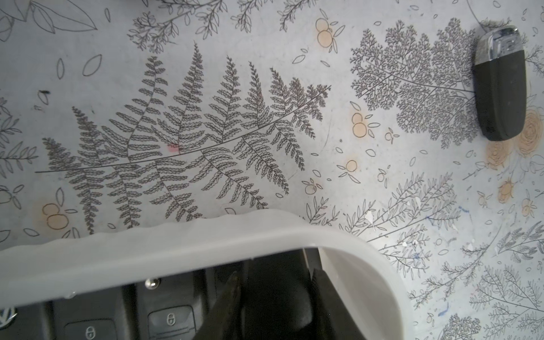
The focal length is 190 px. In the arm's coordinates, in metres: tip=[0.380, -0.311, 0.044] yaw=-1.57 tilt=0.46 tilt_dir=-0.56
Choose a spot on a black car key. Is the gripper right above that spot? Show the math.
Black car key: at (276, 300)
Going straight down, the gripper lands at: (275, 279)
Gap right in the picture ~ -0.005 m
Gap up in the picture ~ 0.007 m (measured parallel to the ground, though from here the point appears below the landing spot)
Picture right, in the arm's axes = (cos(yaw), sin(yaw)) = (cos(-1.57), sin(-1.57)) = (0.001, -1.000)
Picture up, in the arm's axes = (-sin(yaw), cos(yaw)) = (1.000, 0.001)
Move = gap right * picture right + gap up * picture up = -0.005 * (0.001, -1.000) + 0.007 * (1.000, 0.001) = (0.007, 0.005) m
Goal = tip + move = (0.380, -0.311) + (0.007, 0.005) = (0.387, -0.306) m
Length of the move = sqrt(0.007**2 + 0.005**2) = 0.009 m
Lined up (within 0.02 m)? 0.009 < 0.02, so yes
